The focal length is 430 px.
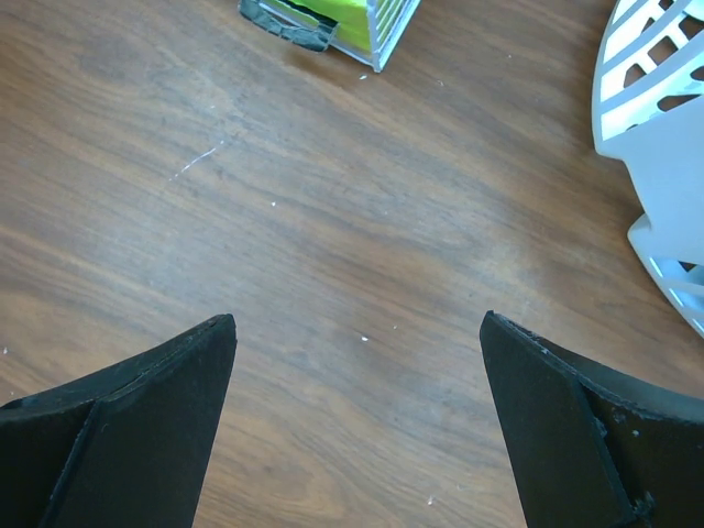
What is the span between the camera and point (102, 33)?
279mm

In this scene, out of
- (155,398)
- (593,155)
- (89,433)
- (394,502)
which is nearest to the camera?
(89,433)

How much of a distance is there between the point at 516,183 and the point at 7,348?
365mm

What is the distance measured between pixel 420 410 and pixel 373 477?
5.7 cm

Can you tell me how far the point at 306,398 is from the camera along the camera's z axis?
0.954 feet

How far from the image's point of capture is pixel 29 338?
0.300m

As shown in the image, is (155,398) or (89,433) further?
(155,398)

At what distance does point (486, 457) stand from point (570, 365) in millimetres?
221

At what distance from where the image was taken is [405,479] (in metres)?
0.291

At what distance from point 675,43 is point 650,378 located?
20.5 centimetres

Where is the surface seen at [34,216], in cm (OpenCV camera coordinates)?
(-22.3, -3.7, 29.2)

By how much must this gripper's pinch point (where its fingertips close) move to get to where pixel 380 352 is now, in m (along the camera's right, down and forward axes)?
(0.014, 0.036, 0.136)

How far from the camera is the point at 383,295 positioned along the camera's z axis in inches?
11.10

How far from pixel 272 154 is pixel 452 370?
0.600 ft

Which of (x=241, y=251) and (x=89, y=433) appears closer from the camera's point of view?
(x=89, y=433)

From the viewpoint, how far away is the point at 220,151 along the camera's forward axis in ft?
0.922

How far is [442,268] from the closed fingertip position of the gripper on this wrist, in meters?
0.141

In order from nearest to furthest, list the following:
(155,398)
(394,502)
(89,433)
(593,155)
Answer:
(89,433) → (155,398) → (593,155) → (394,502)

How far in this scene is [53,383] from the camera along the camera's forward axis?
0.988ft

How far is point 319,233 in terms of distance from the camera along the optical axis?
0.281 meters

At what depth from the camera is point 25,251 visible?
295 mm

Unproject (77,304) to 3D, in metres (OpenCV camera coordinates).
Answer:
(-0.195, 0.023, 0.295)

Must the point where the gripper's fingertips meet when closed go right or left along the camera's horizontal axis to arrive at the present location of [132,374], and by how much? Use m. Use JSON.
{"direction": "left", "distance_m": 0.047}

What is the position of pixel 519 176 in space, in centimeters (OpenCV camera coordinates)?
(10.0, -5.9, 27.1)

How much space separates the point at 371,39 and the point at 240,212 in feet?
0.434

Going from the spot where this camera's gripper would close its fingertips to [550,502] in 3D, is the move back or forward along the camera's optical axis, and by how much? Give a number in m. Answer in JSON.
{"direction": "back", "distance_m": 0.054}

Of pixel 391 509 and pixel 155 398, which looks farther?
pixel 391 509
